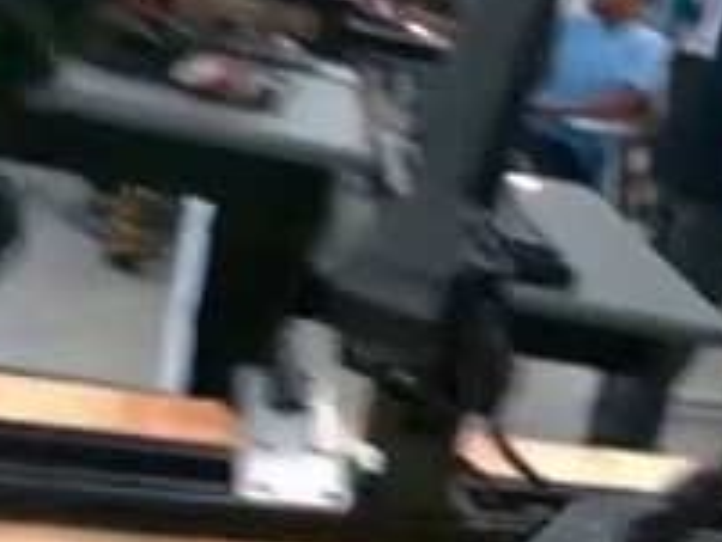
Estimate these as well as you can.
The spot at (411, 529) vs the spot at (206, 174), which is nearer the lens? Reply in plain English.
The spot at (411, 529), it seems.
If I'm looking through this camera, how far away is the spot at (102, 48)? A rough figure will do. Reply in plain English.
About 104 cm from the camera.
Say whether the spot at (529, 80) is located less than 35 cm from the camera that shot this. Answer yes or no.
no
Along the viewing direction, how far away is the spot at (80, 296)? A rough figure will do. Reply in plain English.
I'd say 347 cm.
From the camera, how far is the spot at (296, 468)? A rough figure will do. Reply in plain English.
Roughly 65 cm from the viewpoint.
